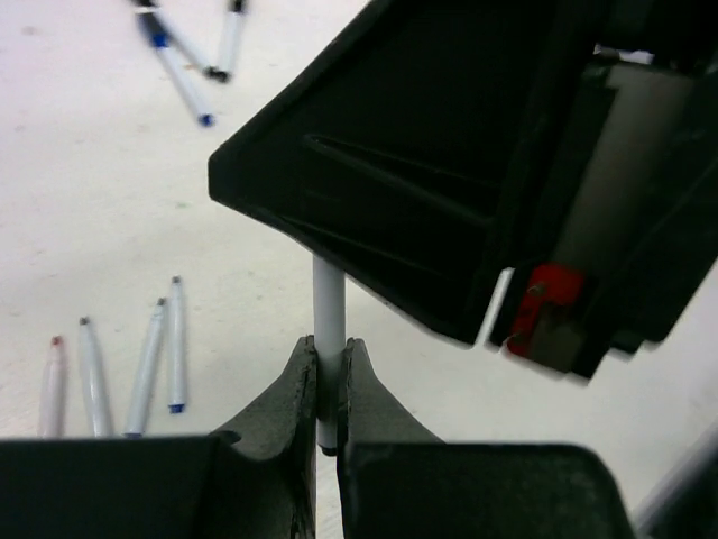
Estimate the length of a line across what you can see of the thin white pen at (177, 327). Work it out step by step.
Actual size ≈ 8.8 cm
Edges: (177, 276), (177, 412)
Apparent size = 412 - 276 = 136 px
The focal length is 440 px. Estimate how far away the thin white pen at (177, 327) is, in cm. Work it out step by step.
Depth = focal length · actual size / apparent size = 440 · 8.8 / 136 = 28.5 cm
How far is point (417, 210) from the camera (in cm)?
8.0
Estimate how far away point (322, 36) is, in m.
0.414
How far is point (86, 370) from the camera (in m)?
0.260
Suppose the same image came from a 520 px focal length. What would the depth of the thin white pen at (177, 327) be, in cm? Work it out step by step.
Depth = focal length · actual size / apparent size = 520 · 8.8 / 136 = 33.6 cm
